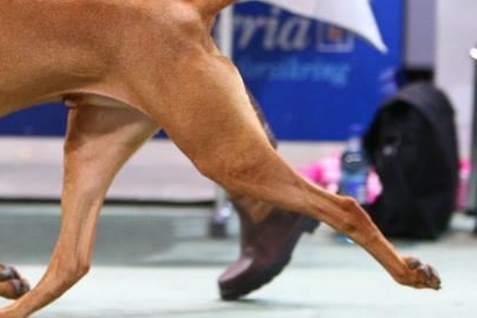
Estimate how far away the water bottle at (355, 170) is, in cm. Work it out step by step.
Endpoints: (360, 129), (350, 197)
Real size ~ 19.4 cm
Size in pixels = sqrt((360 - 350)**2 + (197 - 129)**2) = 69 px
Focal length ~ 3310 px
Depth = focal length * real size / size in pixels = 3310 * 19.4 / 69 = 930.6 cm
